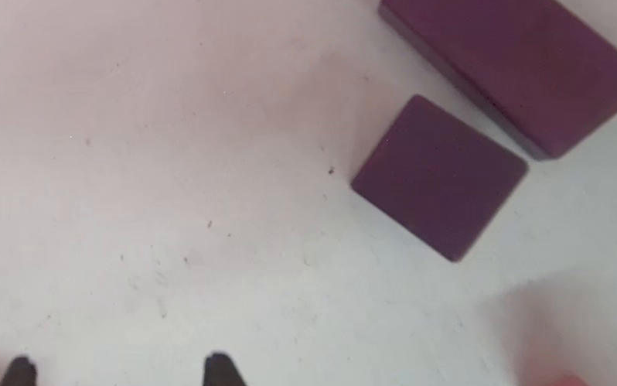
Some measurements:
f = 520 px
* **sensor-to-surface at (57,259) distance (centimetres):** 19.2
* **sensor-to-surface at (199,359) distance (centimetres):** 19.0
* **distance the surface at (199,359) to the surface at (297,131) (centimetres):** 8.0
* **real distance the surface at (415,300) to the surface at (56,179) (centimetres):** 12.9
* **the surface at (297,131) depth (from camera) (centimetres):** 18.7
